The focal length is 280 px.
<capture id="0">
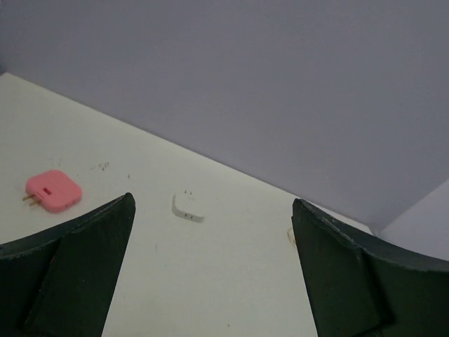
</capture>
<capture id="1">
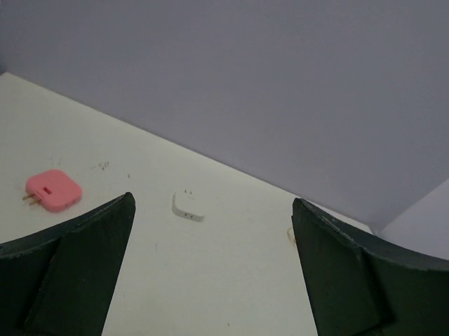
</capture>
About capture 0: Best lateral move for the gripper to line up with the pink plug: left.
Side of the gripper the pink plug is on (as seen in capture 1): left
